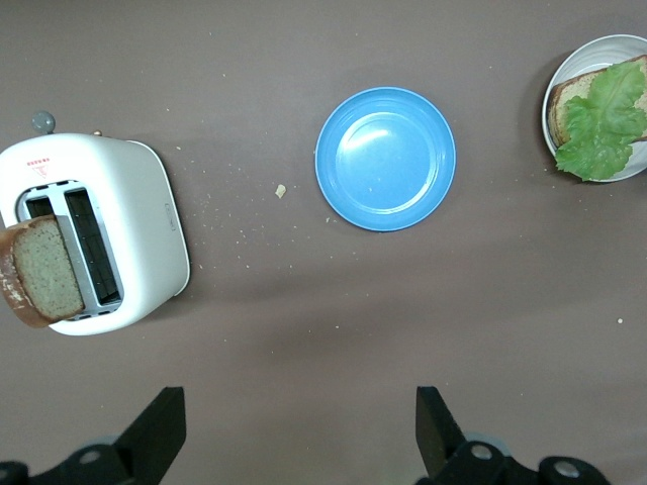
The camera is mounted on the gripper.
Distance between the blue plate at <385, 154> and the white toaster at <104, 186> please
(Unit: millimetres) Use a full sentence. Measured point to point, the blue plate at <385, 154> and the white toaster at <104, 186> are 360 millimetres apart.
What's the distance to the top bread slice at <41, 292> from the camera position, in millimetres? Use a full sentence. From where the picture was taken, the top bread slice at <41, 292> is about 376 millimetres away.
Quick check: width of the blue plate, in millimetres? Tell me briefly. The blue plate is approximately 198 millimetres in width.
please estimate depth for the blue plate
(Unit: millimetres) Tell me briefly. The blue plate sits 562 millimetres from the camera.
